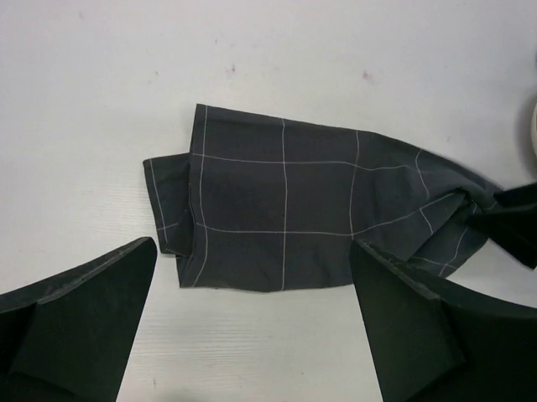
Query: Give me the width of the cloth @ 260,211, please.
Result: Looks like 20.3 cm.
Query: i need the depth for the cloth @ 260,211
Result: The camera is 38.9 cm from the cloth @ 260,211.
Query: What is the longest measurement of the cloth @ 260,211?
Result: Roughly 42.3 cm at its longest.
